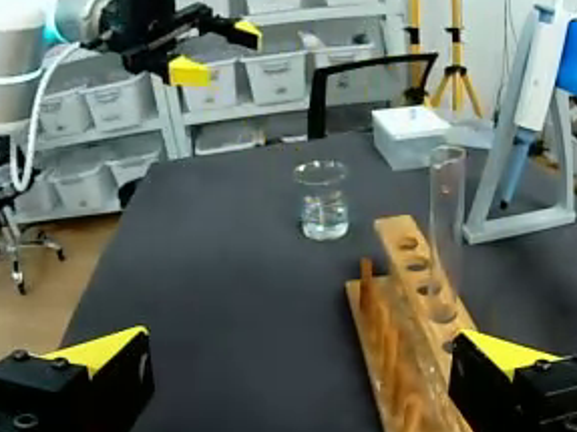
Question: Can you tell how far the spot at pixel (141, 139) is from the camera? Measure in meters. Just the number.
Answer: 2.23

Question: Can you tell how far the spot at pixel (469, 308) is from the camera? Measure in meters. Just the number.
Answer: 0.39

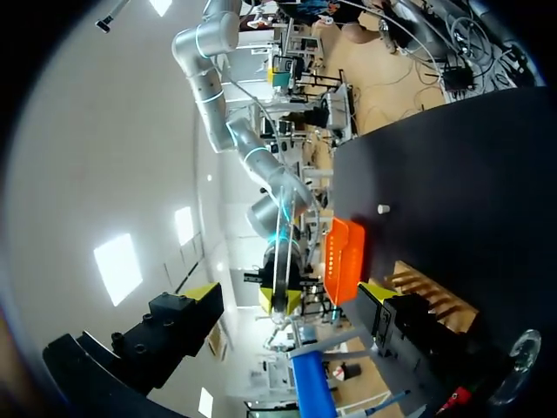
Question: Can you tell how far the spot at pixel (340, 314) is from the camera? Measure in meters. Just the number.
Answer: 2.53

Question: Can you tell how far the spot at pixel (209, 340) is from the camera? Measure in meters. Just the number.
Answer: 3.04

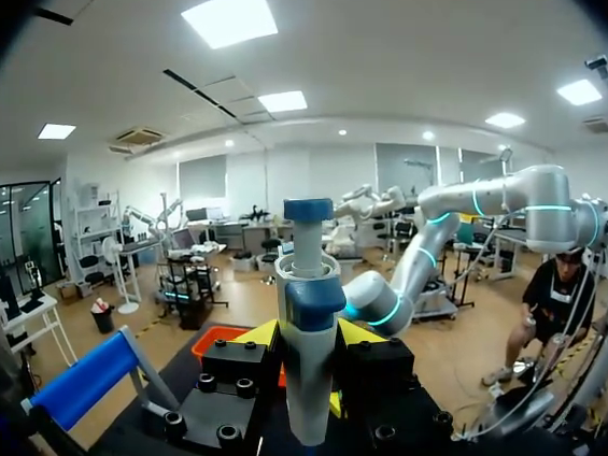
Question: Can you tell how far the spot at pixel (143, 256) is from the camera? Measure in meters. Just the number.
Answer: 4.23

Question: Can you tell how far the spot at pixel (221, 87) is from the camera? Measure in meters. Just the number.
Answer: 2.19

